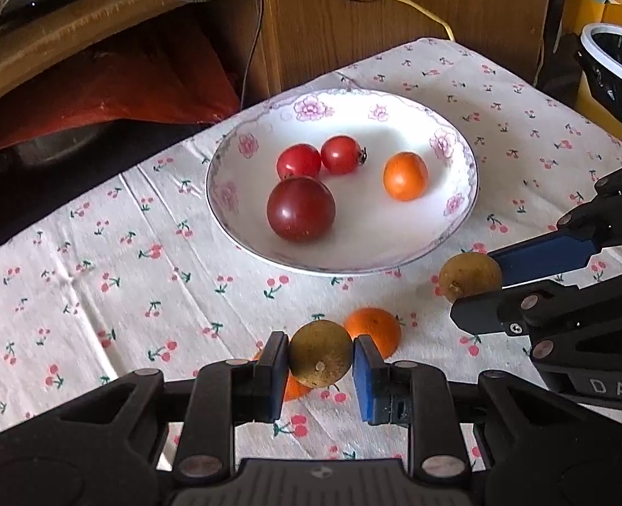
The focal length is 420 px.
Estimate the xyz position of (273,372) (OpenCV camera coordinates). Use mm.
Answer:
(-10, 33, 110)

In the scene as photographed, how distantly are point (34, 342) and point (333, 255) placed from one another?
0.211 m

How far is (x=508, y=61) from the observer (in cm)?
50.0

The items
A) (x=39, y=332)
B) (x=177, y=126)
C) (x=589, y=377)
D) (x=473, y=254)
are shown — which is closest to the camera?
(x=589, y=377)

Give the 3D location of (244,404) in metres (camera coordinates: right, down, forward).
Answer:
(-0.017, 0.040, 0.102)

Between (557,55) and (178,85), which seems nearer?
(178,85)

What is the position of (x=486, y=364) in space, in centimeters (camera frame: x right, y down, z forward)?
(9.6, 6.2, 20.8)

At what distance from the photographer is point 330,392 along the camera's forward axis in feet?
0.685

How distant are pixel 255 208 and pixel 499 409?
0.224 metres

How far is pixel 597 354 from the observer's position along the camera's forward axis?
0.276ft

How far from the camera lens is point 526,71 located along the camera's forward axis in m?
0.528

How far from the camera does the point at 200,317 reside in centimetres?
24.2

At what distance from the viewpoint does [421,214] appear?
266 mm

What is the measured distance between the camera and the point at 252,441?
0.634ft

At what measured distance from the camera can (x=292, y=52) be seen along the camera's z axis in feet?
1.208

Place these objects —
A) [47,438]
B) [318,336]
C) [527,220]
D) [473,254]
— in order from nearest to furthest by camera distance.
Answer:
1. [47,438]
2. [318,336]
3. [473,254]
4. [527,220]

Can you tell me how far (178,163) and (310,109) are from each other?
116 millimetres

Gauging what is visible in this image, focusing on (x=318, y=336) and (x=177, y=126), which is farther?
(x=177, y=126)

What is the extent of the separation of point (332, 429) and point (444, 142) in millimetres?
210

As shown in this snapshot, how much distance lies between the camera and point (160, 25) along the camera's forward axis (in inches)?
17.99

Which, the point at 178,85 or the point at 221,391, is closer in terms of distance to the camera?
the point at 221,391

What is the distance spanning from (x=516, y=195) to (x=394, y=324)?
0.152 meters

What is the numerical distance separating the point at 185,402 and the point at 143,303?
0.567 ft
